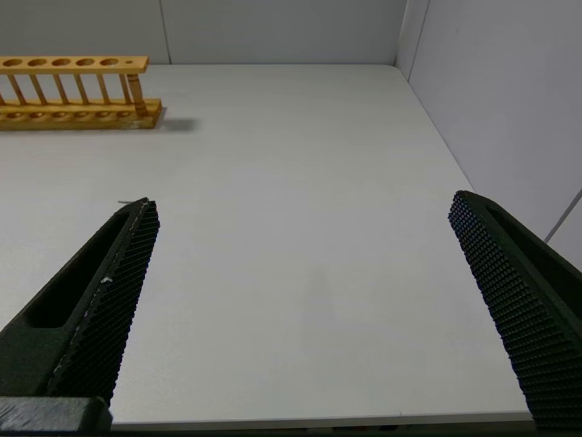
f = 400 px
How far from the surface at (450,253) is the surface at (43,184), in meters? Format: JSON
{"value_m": 0.430}
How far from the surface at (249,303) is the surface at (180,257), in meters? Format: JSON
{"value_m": 0.080}
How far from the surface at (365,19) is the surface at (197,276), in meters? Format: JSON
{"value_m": 0.612}
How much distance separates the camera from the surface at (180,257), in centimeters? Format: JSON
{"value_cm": 34.4}
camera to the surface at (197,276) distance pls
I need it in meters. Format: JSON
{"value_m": 0.328}
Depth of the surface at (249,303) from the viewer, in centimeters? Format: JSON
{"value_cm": 31.1}
